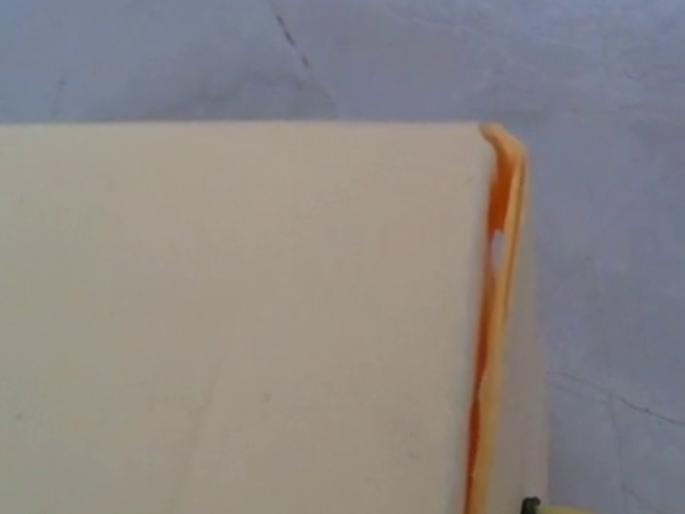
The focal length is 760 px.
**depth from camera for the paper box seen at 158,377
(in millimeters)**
Roughly 65 mm

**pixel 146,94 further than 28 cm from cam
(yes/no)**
No

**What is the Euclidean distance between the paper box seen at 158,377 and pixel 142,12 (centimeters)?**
Roughly 16.3 cm

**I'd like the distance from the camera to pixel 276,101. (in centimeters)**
Roughly 18.7 cm

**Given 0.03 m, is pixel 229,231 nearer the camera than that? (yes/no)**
No

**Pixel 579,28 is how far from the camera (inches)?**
Roughly 6.8 in

